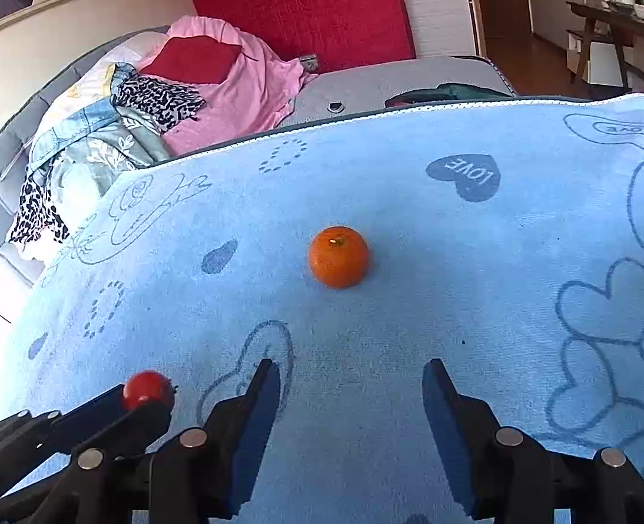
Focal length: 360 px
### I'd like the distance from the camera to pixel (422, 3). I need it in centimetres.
243.8 cm

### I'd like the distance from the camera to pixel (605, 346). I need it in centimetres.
14.7 cm

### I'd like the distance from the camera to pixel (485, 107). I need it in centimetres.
37.1 cm

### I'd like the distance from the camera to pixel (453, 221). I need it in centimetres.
24.8 cm

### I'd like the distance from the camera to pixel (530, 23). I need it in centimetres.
365.4 cm

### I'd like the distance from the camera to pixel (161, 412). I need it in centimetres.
14.7 cm

